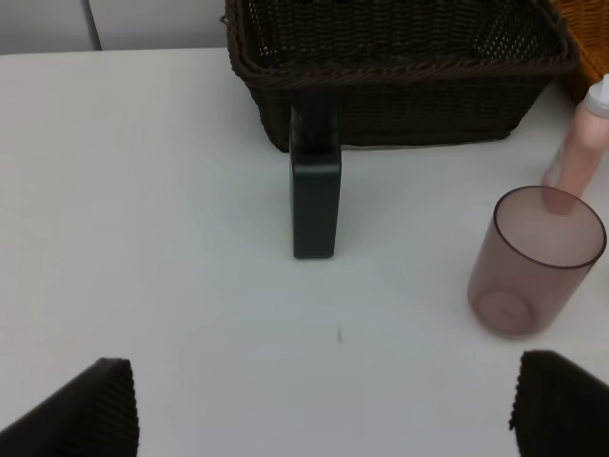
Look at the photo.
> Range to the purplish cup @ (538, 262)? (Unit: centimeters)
35.1
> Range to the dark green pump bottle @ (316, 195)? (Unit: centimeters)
40.2
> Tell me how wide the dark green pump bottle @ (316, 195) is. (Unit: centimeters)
3.4
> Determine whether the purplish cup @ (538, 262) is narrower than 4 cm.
No
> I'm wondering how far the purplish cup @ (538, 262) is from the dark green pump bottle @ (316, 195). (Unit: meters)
0.149
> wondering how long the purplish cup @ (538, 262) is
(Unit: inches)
4.3
